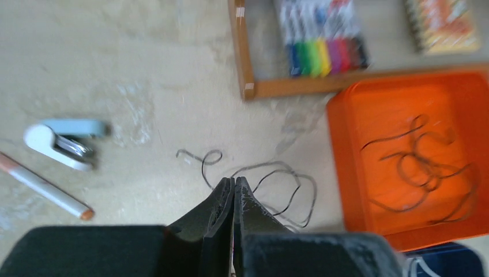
How much further along its pointing direction must the tool tip go to reach the level of the orange tray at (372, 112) (centimetres)? The along-axis distance from the fingertips to the orange tray works out to 16.6 centimetres.
